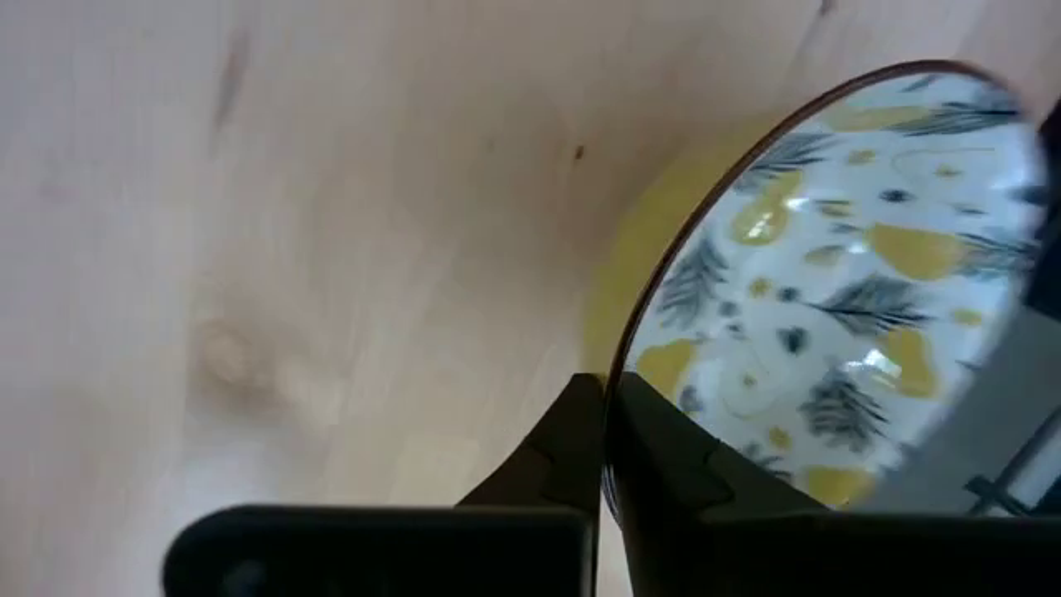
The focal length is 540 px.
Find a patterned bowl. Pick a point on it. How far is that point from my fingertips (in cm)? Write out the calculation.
Where the fingertips would meet: at (584, 397), depth ≈ 11.0 cm
Patterned bowl: at (823, 307), depth ≈ 16.2 cm
Forward = object depth - fingertip depth = 16.2 - 11.0 = 5.2 cm
Right of the fingertips ≈ 7.8 cm
Down from the fingertips ≈ -1.8 cm
Straight-line distance = √(forward² + right² + down²) = √(5.2² + 7.8² + (-1.8)²) = 9.5 cm
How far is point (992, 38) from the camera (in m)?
0.152
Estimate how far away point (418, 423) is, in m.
0.174
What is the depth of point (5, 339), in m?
0.140
